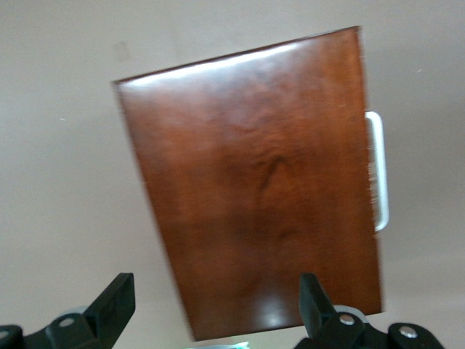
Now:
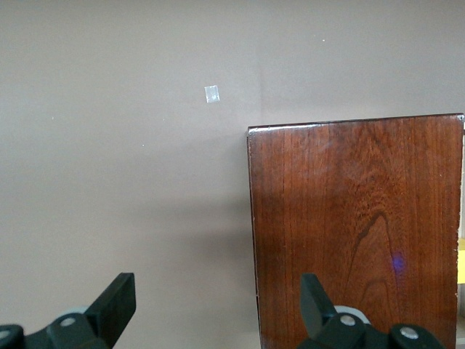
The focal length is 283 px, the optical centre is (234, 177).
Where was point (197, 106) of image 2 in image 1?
[108, 67]
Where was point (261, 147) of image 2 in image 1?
[132, 102]
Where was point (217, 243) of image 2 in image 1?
hidden
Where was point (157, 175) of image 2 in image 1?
[85, 149]
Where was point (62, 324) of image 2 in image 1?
on the gripper
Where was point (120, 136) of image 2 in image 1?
[37, 112]
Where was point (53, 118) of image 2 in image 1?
out of view
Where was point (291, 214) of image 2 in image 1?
[181, 173]
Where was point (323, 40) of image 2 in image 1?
out of view
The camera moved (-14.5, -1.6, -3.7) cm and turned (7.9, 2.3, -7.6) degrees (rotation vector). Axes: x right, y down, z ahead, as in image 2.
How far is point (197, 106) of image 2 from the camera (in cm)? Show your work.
In image 1: (108, 67)
Lens distortion: small
Without the rotation = (108, 67) rotated by (-7.9, -2.3, 7.6) degrees = (113, 93)
Disparity in x = 113 - 197 = -84 px
Pixels from centre = 113 - 234 = -121 px
Depth = (focal length × move right - pixels from centre × move ahead) / disparity = (283 × (-14.5) - (-121) × (-3.7)) / (-84) = (-4103.5 - 447.7) / (-84) = -4551.2 / (-84) = 54.2 cm
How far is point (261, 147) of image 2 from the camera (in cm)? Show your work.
In image 1: (132, 102)
Lens distortion: small
Without the rotation = (132, 102) rotated by (-7.9, -2.3, 7.6) degrees = (130, 128)
Disparity in x = 130 - 261 = -131 px
Pixels from centre = 130 - 234 = -104 px
Depth = (focal length × move right - pixels from centre × move ahead) / disparity = (283 × (-14.5) - (-104) × (-3.7)) / (-131) = (-4103.5 - 384.8) / (-131) = -4488.3 / (-131) = 34.3 cm
